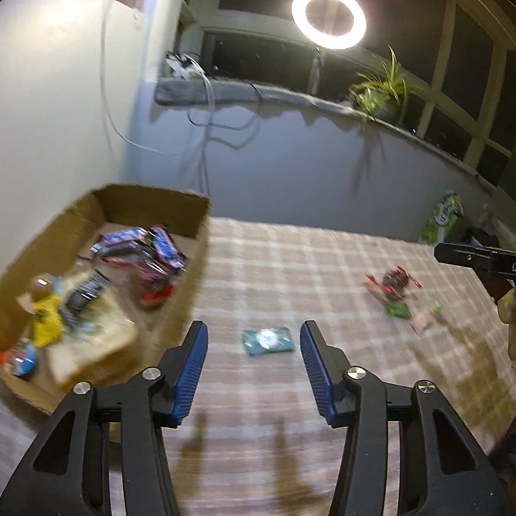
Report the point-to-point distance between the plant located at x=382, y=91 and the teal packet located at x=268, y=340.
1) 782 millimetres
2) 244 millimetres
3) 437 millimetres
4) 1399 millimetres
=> 1) 782 millimetres
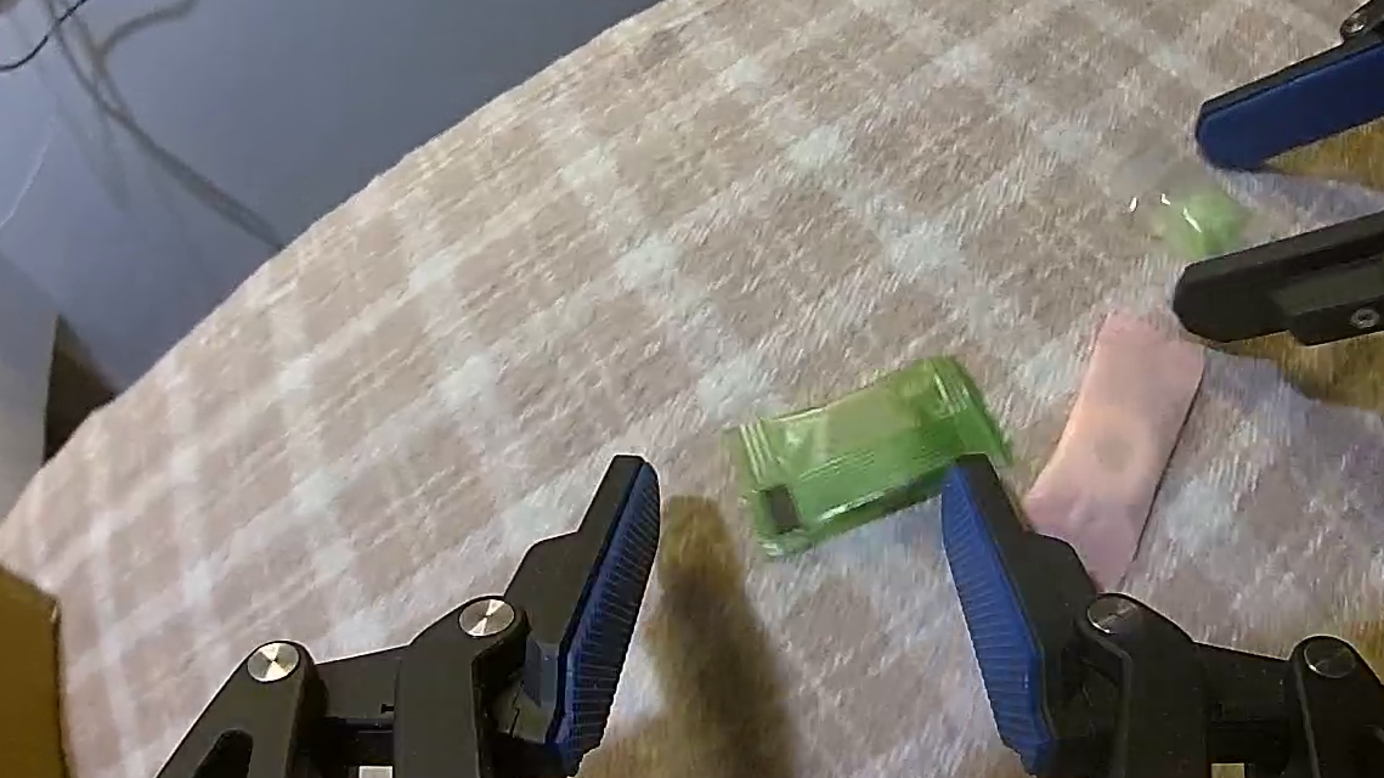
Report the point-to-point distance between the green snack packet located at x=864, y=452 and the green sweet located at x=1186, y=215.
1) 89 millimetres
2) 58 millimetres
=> 1) 89 millimetres
